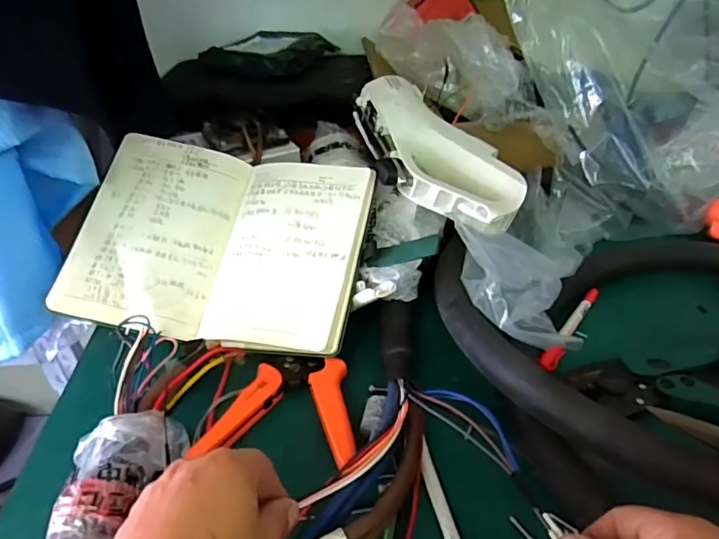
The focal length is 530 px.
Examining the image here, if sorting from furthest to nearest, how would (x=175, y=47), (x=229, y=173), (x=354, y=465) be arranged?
(x=175, y=47) → (x=229, y=173) → (x=354, y=465)

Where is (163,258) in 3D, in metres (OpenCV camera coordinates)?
(-0.195, -0.011, 0.525)

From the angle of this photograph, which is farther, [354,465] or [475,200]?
[475,200]

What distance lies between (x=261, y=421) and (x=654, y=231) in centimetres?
51.2

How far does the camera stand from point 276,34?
86.6 cm

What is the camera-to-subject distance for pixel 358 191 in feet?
1.77

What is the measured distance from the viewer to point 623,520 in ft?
0.87

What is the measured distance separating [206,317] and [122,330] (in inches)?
3.21

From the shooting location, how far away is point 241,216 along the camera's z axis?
56.1 centimetres

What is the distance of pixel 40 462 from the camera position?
418 mm

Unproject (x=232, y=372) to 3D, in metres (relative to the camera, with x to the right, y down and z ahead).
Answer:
(-0.117, 0.095, 0.487)

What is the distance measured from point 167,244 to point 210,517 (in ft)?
1.12

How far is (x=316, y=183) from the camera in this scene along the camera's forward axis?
55.6 cm

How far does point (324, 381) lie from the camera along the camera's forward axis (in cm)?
45.1

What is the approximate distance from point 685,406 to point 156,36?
0.81 meters

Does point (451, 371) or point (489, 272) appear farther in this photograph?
point (451, 371)

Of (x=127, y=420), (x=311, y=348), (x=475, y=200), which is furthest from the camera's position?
(x=475, y=200)

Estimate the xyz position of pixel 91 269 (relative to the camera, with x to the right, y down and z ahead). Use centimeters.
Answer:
(-25.9, 0.0, 51.2)

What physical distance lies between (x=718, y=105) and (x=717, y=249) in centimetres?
15.4

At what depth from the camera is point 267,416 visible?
449 mm

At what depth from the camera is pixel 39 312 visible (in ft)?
1.75

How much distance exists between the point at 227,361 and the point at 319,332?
0.09 meters

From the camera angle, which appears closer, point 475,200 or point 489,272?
point 489,272
